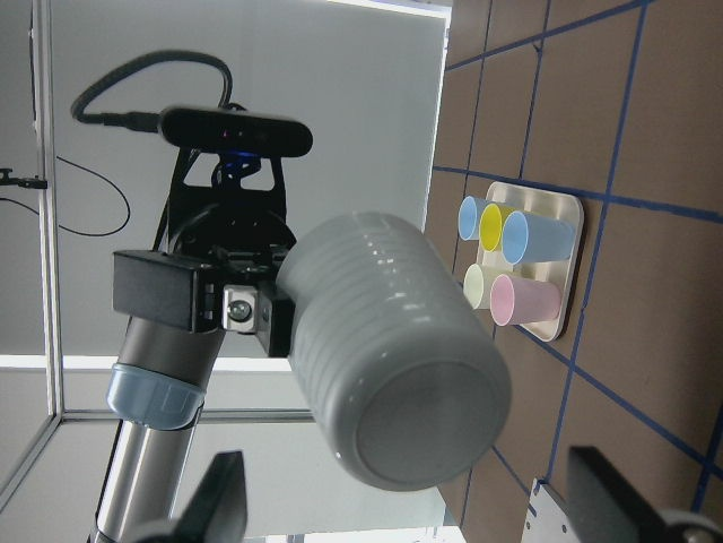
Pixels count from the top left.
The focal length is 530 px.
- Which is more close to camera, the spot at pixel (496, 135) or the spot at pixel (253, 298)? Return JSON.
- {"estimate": "spot at pixel (253, 298)"}
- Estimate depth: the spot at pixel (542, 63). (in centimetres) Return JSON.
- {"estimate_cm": 86.4}
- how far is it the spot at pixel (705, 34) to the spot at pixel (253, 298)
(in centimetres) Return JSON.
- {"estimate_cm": 58.9}
